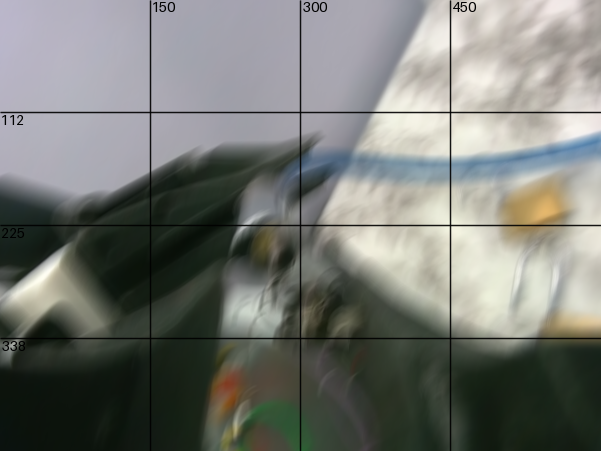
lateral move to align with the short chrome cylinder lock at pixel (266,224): Left 0.6 cm.
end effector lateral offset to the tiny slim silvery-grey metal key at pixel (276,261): Left 0.3 cm.
